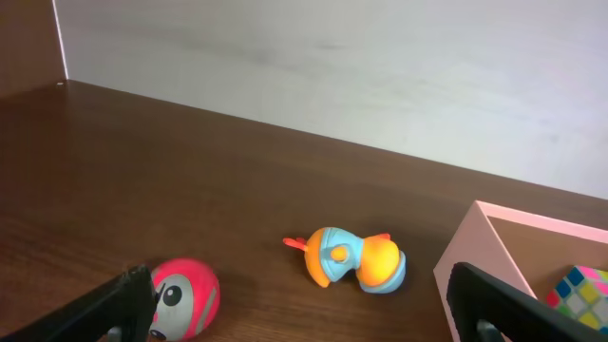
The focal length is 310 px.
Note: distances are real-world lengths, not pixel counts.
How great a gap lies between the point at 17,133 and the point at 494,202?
74.7 centimetres

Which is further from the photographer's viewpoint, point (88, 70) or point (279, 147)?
point (88, 70)

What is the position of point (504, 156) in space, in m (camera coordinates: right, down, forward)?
(0.389, -0.030, 0.595)

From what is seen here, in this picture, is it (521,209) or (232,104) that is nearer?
(521,209)

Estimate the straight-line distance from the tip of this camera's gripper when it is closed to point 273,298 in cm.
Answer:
20.7

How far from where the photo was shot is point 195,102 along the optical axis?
0.626m

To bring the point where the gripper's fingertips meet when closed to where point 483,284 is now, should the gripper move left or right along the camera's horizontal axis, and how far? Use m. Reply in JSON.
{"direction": "right", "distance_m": 0.047}

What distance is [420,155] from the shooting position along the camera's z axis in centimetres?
61.7

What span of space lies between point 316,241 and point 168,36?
49.8 centimetres

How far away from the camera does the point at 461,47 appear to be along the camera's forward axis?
51.6cm

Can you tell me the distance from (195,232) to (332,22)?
16.03 inches

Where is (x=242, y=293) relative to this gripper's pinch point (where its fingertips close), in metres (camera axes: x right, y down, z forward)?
(-0.056, 0.078, 0.187)

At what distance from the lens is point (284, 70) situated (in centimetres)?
57.3

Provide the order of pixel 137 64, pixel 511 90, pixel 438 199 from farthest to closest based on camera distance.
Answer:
pixel 137 64
pixel 511 90
pixel 438 199

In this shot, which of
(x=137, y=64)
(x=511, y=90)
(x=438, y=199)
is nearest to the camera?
(x=438, y=199)

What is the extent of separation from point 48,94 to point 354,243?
63.2cm

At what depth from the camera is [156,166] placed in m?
0.431

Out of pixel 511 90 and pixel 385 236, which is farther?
pixel 511 90

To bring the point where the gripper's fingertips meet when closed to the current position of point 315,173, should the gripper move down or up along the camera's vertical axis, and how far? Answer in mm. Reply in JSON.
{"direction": "up", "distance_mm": 31}

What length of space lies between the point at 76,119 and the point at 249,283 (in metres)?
0.439

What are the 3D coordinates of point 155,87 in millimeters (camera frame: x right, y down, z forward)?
(-303, -170, 622)

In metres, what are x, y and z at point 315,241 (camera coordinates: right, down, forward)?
(0.011, 0.067, 0.297)

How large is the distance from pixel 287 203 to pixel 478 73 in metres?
0.407

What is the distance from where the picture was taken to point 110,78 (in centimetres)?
62.5

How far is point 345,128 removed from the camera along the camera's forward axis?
61.2cm

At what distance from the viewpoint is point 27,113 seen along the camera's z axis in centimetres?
49.7

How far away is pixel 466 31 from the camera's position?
1.655ft
